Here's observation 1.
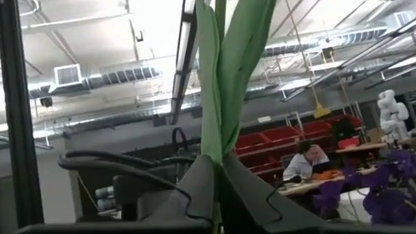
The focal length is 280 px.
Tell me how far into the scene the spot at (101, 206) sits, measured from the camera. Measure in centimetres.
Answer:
~248 centimetres
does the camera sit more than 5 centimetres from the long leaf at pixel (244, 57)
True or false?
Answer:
True
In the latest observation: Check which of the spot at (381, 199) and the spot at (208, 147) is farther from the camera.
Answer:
The spot at (381, 199)
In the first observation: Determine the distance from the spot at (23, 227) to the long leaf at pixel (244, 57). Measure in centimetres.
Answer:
~57 centimetres
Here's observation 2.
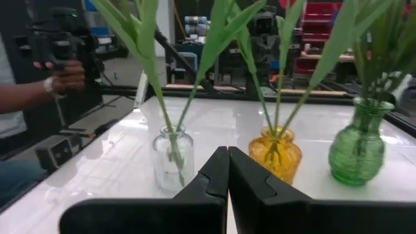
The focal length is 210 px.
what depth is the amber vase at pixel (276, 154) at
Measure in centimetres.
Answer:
~27 centimetres
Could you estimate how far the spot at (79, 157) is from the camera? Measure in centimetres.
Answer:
~39 centimetres
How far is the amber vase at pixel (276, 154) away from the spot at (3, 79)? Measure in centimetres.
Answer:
~235 centimetres
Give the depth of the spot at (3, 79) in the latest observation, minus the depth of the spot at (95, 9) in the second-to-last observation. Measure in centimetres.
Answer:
-114 centimetres
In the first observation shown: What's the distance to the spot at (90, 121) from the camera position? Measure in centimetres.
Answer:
~458 centimetres
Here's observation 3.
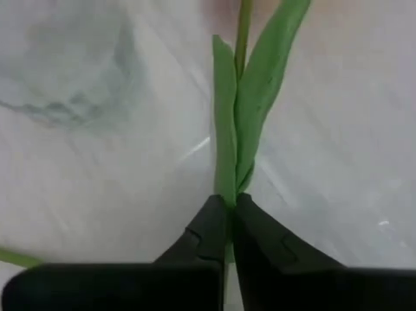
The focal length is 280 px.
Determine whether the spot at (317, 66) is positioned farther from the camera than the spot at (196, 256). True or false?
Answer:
True
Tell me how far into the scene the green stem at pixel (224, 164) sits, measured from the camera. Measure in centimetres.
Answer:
~12 centimetres
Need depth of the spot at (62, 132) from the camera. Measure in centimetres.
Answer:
~13 centimetres
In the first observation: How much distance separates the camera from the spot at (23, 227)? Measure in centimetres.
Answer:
~48 centimetres
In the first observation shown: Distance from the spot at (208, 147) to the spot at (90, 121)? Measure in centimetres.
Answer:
~490 centimetres
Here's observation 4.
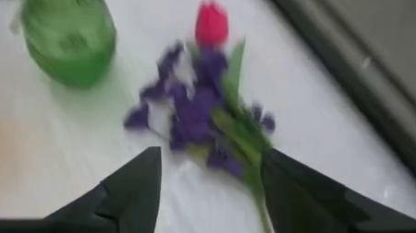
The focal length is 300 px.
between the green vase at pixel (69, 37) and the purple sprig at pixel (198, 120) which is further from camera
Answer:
The purple sprig
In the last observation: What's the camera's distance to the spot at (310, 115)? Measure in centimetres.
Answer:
~31 centimetres
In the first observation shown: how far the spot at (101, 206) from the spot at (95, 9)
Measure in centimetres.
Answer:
~202 centimetres
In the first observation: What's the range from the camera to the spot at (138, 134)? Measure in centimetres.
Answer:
~475 centimetres
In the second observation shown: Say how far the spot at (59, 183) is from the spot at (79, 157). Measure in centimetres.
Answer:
~7 centimetres
